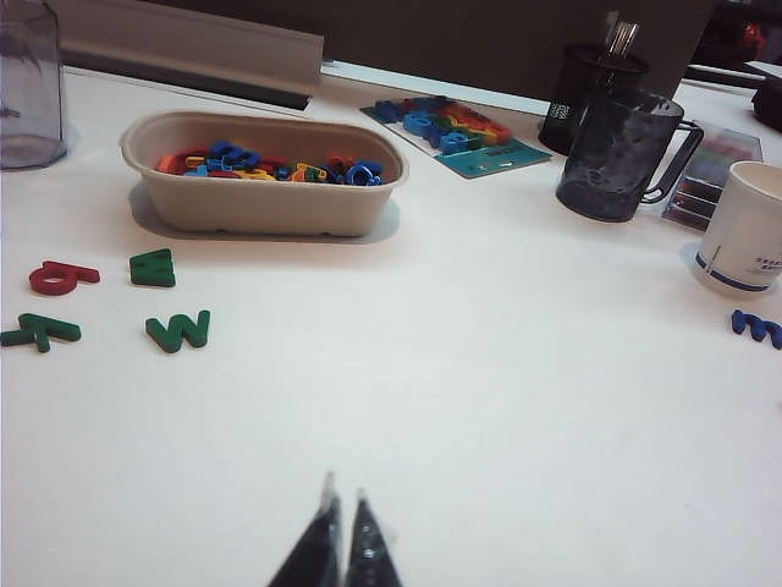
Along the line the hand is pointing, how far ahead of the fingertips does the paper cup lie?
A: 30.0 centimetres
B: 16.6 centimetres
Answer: A
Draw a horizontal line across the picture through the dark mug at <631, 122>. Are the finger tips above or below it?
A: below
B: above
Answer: A
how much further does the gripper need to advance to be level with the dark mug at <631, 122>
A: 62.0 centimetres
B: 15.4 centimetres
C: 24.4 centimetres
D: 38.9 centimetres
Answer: D
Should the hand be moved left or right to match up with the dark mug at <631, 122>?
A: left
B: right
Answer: B
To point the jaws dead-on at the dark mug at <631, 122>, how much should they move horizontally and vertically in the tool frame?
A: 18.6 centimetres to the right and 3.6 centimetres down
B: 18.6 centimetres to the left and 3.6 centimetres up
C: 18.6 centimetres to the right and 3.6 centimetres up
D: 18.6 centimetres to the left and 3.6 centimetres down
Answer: A
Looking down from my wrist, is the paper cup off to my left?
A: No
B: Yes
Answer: A
